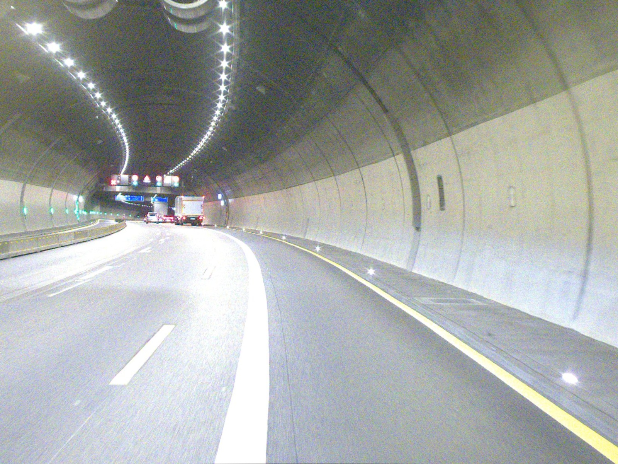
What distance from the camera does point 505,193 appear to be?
23.1 meters

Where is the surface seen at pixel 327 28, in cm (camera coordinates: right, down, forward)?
(45, -504, 3300)

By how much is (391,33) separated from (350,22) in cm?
351

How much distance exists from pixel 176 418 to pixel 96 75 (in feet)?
180

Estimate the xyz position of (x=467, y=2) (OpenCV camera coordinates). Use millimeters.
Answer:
(2320, -3330, 19369)

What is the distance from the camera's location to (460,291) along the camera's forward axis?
2328 centimetres

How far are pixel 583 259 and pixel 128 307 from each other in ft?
22.8

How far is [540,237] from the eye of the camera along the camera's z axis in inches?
787

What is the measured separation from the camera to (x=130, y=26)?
48.4m

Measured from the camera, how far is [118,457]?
813 cm

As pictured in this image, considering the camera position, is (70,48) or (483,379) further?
(70,48)

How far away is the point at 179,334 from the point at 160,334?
0.75 ft

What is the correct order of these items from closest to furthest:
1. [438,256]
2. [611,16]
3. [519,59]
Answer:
[611,16]
[519,59]
[438,256]

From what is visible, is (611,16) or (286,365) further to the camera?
(611,16)

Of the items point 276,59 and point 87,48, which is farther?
point 87,48

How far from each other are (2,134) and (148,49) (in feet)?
31.8

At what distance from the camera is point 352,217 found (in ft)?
185

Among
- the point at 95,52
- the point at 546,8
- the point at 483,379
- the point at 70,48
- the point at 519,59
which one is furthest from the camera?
the point at 95,52

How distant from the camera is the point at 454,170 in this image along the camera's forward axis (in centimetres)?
2861

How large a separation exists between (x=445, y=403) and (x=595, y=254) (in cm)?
693

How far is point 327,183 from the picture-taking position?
219 ft

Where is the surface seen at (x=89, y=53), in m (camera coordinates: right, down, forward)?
(-9.03, -7.28, 54.46)

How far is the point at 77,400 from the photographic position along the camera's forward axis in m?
10.4
